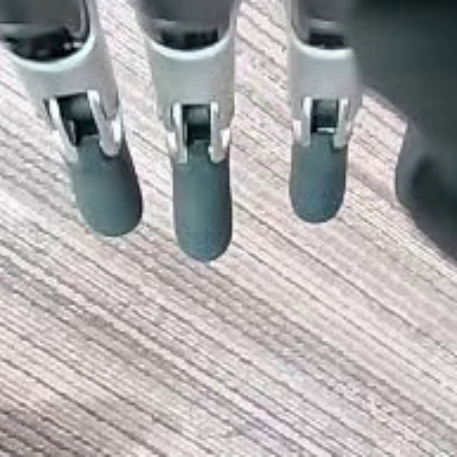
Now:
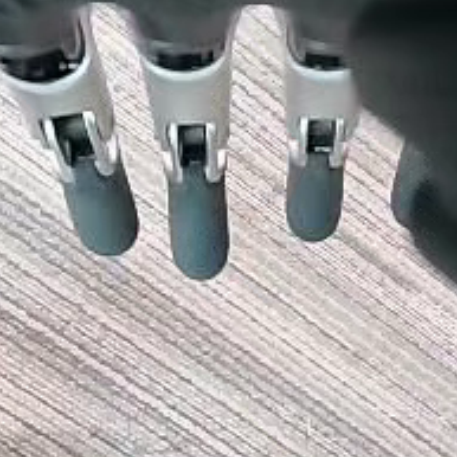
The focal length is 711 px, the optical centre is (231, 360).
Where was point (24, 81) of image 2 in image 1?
moved
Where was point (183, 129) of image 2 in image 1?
moved
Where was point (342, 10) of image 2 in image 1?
on the gripper
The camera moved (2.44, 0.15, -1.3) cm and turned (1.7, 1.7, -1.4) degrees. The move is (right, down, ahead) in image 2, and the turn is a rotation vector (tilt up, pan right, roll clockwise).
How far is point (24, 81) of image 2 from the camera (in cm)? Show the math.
Match in image 1: it moved, so can't triangulate
Estimated depth ≈ 10.9 cm
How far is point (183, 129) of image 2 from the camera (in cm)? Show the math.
Match in image 1: it moved, so can't triangulate
Estimated depth ≈ 14.0 cm
